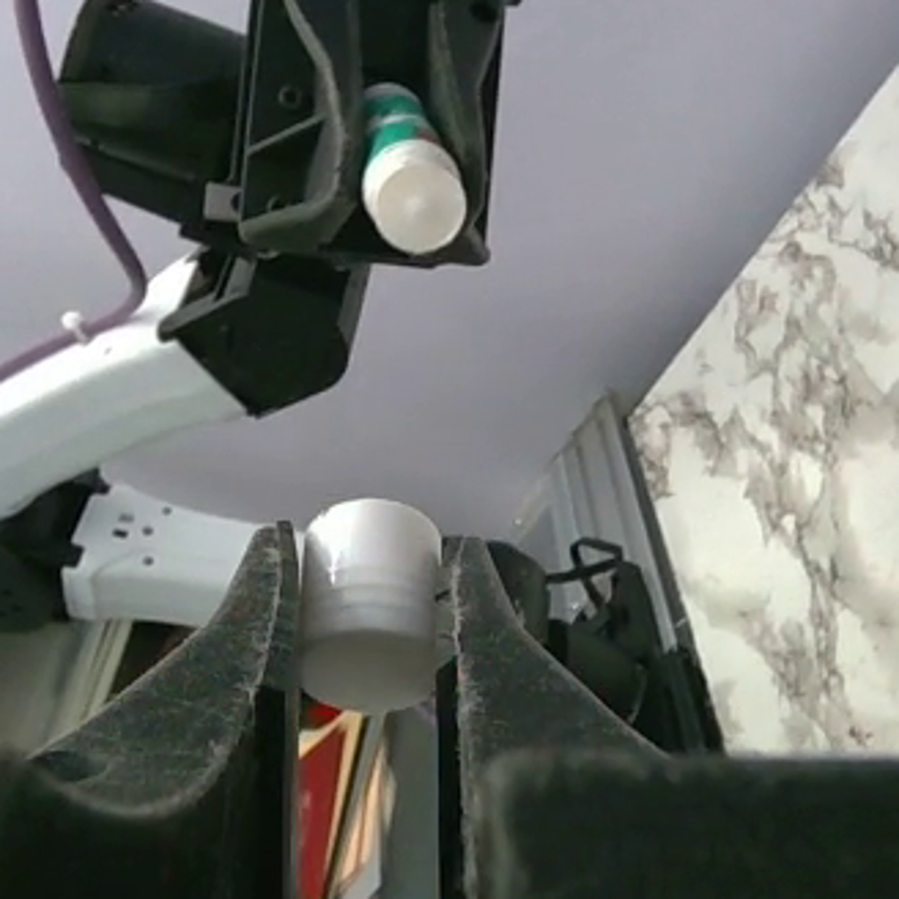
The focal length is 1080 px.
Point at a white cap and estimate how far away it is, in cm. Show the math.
Location: (376, 596)
Opposite edges: (366, 714), (373, 500)
Apparent size = √((373 − 366)² + (714 − 500)²) = 214 px
True size ≈ 2.7 cm
Distance = focal length × true size ÷ apparent size = 1080 × 2.7 ÷ 214 = 13.6 cm
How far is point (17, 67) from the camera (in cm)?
71.5
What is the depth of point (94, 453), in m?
0.500
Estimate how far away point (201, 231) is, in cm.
39.9
